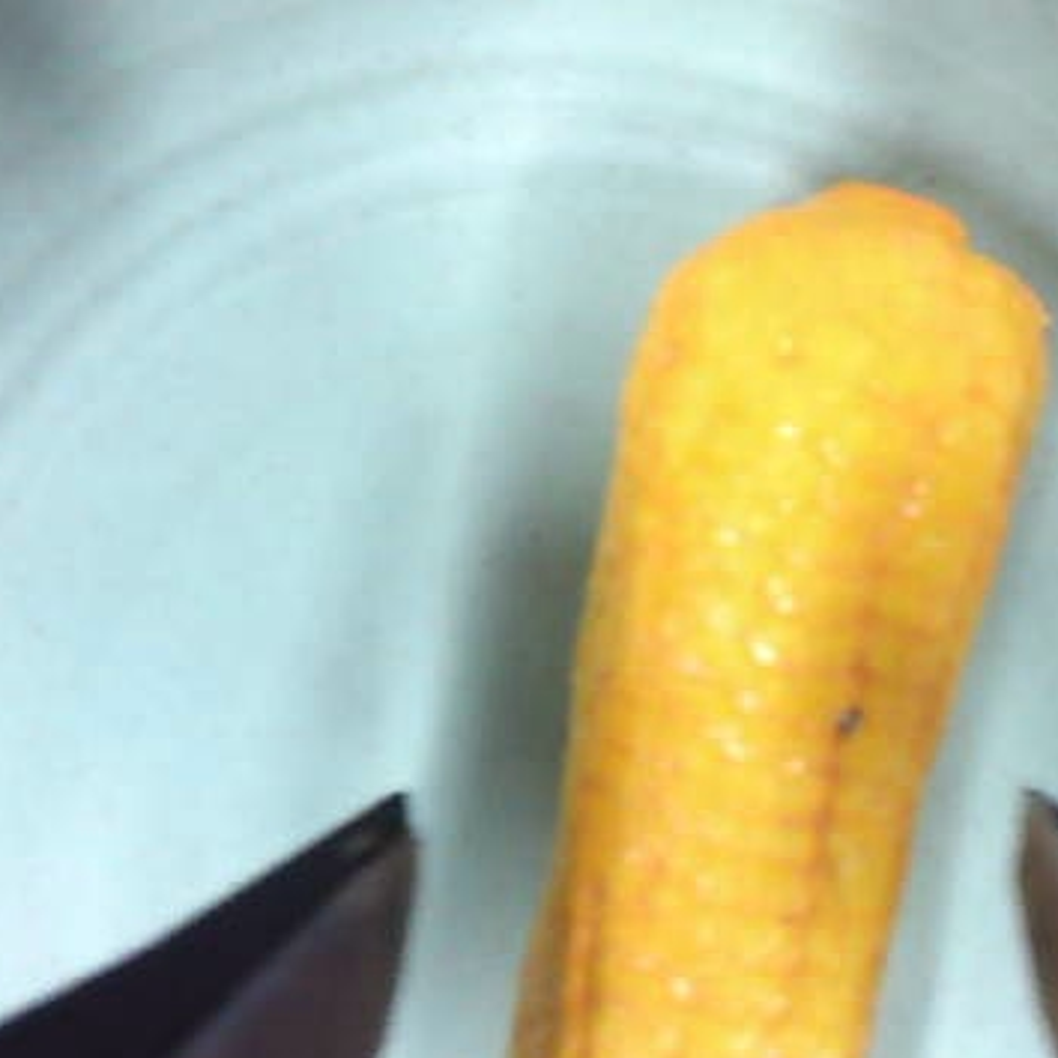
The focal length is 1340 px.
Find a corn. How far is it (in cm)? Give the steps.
Location: (832, 398)
Edges: (572, 710), (914, 794)
Size in pixels = sqrt((914 - 572)^2 + (794 - 710)^2) = 352 px
Actual size: about 3.2 cm
Depth = focal length * actual size / size in pixels = 1340 * 3.2 / 352 = 12.2 cm
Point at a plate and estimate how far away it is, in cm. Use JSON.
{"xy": [207, 258], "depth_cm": 14.9}
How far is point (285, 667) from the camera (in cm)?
15.3
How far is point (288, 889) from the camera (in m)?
0.106
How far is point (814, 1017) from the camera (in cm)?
11.7
